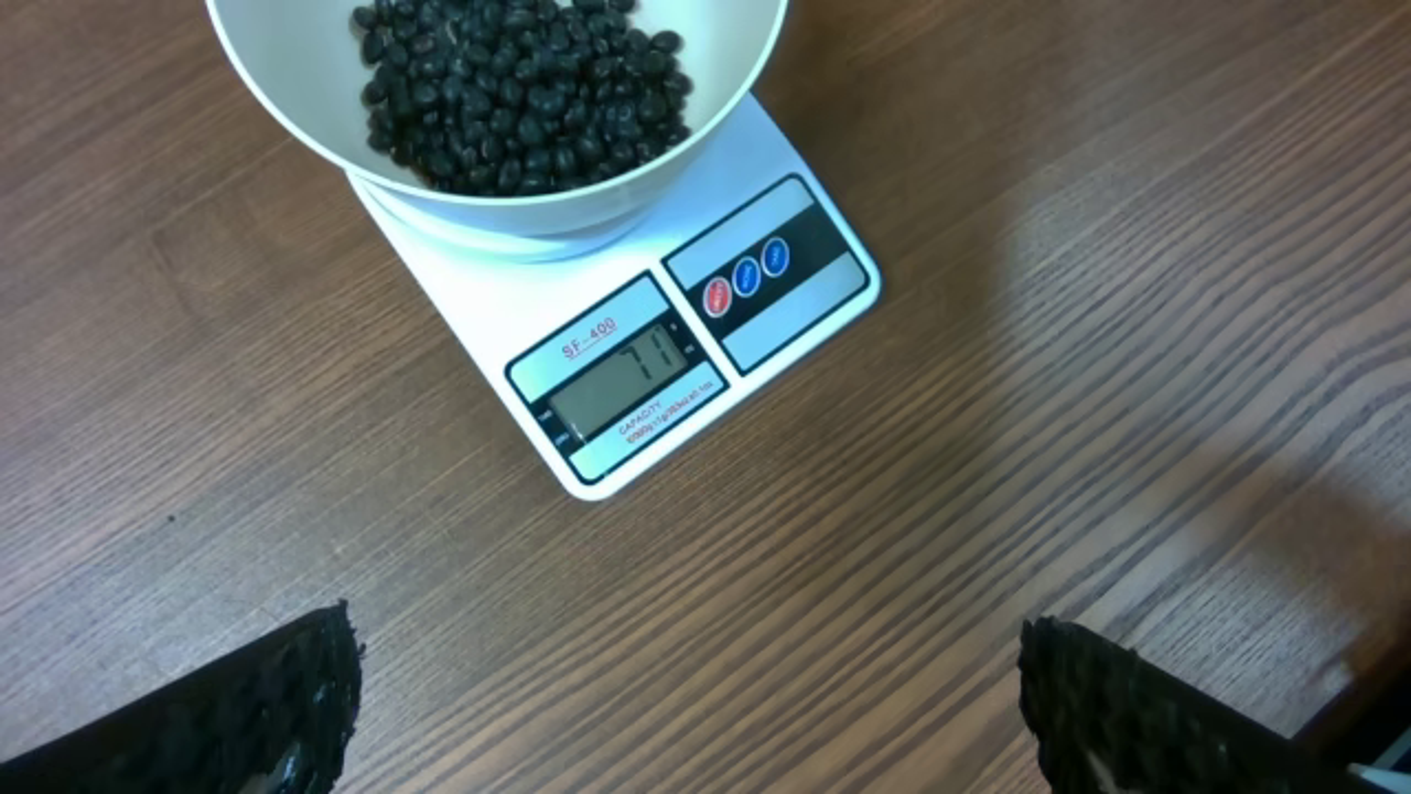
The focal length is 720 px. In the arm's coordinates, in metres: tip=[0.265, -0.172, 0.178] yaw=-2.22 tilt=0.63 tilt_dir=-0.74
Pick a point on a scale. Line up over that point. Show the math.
Scale: pixel (625, 338)
Where the gripper would land: (672, 567)
Gap right in the picture ~ -0.020 m
Gap up in the picture ~ 0.086 m
Picture right, in the arm's axes = (cos(yaw), sin(yaw)) = (cos(-2.22), sin(-2.22)) = (-0.605, -0.797)
Picture up, in the arm's axes = (-sin(yaw), cos(yaw)) = (0.797, -0.605)
Move = gap right * picture right + gap up * picture up = -0.020 * (-0.605, -0.797) + 0.086 * (0.797, -0.605) = (0.081, -0.036) m
Target = tip + move = (0.265, -0.172) + (0.081, -0.036) = (0.346, -0.208) m
Length of the move = sqrt(0.081**2 + (-0.036)**2) = 0.089 m
Lined up before moving (within 0.02 m)? 0.089 >= 0.02, so no
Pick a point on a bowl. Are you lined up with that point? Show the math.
Bowl: pixel (287, 36)
Where the gripper would land: (672, 567)
Gap right in the picture ~ -0.123 m
Gap up in the picture ~ 0.164 m
Picture right, in the arm's axes = (cos(yaw), sin(yaw)) = (cos(-2.22), sin(-2.22)) = (-0.605, -0.797)
Picture up, in the arm's axes = (-sin(yaw), cos(yaw)) = (0.797, -0.605)
Move = gap right * picture right + gap up * picture up = -0.123 * (-0.605, -0.797) + 0.164 * (0.797, -0.605) = (0.205, -0.001) m
Target = tip + move = (0.265, -0.172) + (0.205, -0.001) = (0.470, -0.173) m
Length of the move = sqrt(0.205**2 + (-0.001)**2) = 0.205 m
Lined up (within 0.02 m)? 0.205 >= 0.02, so no
